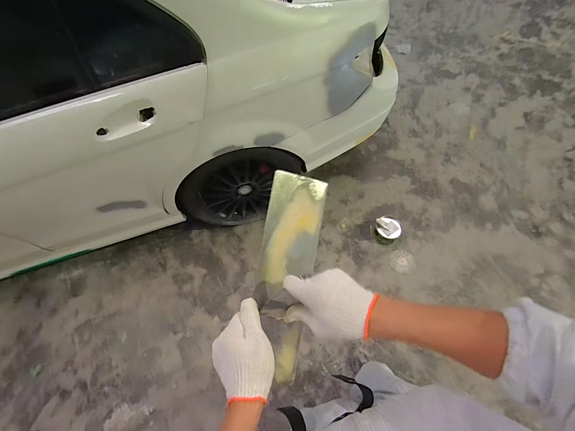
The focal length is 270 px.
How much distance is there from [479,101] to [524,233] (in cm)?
108.8

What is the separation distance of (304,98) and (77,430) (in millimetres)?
1809

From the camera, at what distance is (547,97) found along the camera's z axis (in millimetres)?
2007

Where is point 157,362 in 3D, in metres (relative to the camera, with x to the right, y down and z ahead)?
(-0.654, 0.741, 1.335)

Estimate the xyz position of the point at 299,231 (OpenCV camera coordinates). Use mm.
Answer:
(21, 27, 449)

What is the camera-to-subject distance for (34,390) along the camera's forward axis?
4.298 ft

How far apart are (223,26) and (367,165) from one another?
1227mm

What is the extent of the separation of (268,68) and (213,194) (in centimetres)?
65.3

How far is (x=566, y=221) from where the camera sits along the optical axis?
5.128 ft

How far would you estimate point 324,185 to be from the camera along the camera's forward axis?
46.7cm

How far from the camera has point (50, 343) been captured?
1394 mm

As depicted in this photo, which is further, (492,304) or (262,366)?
(492,304)

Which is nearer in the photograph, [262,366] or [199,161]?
[262,366]

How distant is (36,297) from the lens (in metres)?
1.513

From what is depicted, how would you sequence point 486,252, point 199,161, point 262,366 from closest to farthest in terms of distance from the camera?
point 262,366 → point 199,161 → point 486,252

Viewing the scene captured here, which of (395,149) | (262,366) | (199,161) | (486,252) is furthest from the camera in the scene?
(395,149)

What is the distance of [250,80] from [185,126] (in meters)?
0.382

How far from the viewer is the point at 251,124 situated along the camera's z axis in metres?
1.100

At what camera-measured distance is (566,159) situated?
1.749 metres

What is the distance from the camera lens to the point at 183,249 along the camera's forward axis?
1.621 metres

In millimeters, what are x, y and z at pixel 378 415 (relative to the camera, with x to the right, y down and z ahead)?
(131, 289, 384)

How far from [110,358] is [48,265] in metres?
0.715

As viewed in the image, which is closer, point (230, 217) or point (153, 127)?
point (153, 127)
